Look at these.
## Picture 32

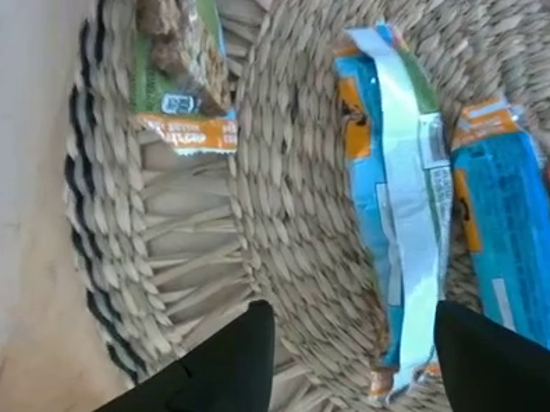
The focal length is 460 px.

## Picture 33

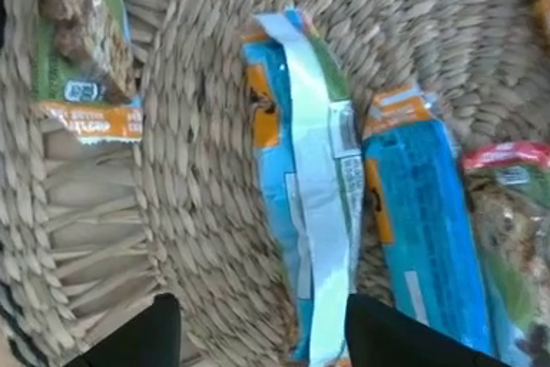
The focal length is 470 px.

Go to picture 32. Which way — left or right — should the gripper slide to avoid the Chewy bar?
Right
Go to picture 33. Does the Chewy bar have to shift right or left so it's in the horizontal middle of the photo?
Right
